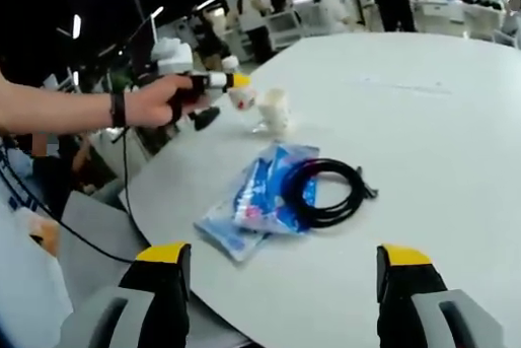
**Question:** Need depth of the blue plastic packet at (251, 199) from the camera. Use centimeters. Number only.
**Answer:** 30.8

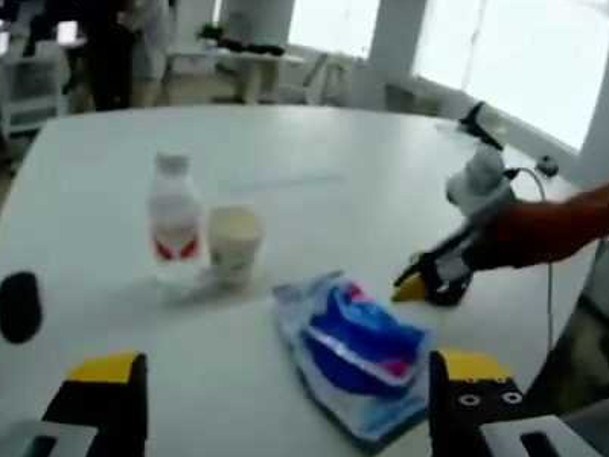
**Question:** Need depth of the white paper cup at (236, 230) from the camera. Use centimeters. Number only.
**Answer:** 36.3

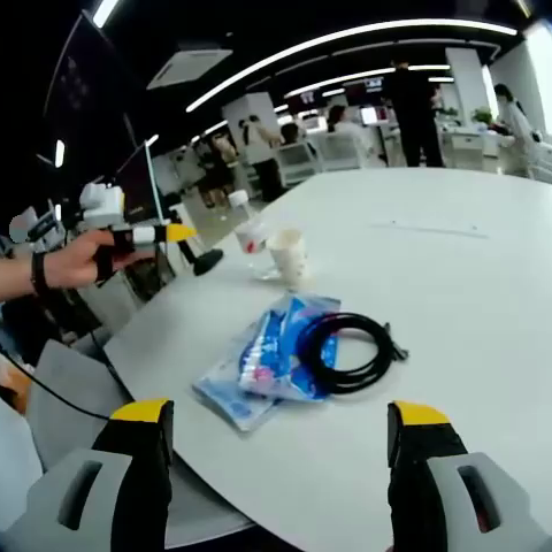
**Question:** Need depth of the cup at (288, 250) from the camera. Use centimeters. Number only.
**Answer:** 39.1

